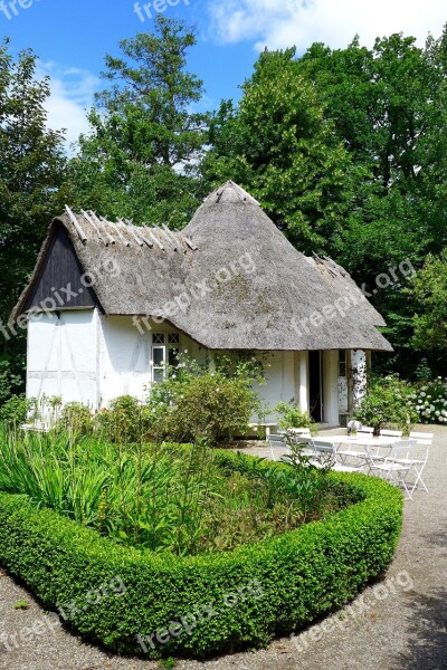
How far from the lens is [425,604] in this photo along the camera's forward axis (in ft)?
18.8

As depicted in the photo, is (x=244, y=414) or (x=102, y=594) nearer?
(x=102, y=594)

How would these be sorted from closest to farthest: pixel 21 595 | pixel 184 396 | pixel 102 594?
pixel 102 594, pixel 21 595, pixel 184 396

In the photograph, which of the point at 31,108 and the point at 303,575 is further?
the point at 31,108

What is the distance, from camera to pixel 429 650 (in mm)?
4910

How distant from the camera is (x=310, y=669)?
463cm

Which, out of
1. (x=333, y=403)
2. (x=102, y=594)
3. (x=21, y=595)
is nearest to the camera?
(x=102, y=594)

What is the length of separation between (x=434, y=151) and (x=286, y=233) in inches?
269

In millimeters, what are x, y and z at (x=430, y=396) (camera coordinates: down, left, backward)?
(2102, -7027, -20609)

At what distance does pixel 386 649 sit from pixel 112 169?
29578mm

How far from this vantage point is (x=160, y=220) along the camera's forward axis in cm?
2934

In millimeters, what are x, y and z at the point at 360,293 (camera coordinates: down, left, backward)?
(-1480, -4834, -21469)

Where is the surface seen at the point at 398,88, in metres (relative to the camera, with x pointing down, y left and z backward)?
(-12.16, -8.63, -30.00)

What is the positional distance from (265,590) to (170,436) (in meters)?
9.47

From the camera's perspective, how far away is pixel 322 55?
107 feet

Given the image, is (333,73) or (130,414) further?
(333,73)

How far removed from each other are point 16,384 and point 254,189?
43.1 ft

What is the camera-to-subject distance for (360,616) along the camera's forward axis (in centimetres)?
553

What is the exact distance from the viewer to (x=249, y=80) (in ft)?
104

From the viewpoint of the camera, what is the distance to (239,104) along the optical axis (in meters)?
27.6

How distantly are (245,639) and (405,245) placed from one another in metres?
22.4

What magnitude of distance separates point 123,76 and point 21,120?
19523mm

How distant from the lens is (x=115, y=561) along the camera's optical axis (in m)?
4.92
